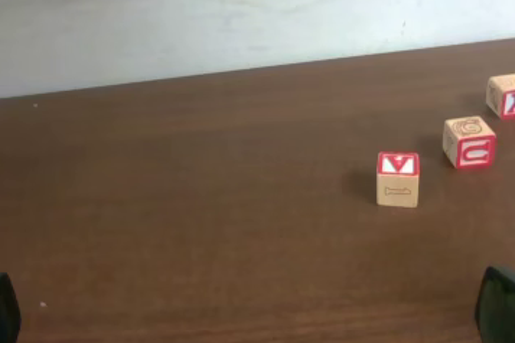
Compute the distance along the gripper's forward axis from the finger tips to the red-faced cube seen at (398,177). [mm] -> approx. 226 millimeters
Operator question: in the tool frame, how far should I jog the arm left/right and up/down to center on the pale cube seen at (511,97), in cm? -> right 24.3 centimeters, down 9.2 centimeters
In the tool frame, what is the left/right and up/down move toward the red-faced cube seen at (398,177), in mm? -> right 111 millimeters, down 113 millimeters
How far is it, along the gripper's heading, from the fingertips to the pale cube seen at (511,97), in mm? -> approx. 331 millimeters
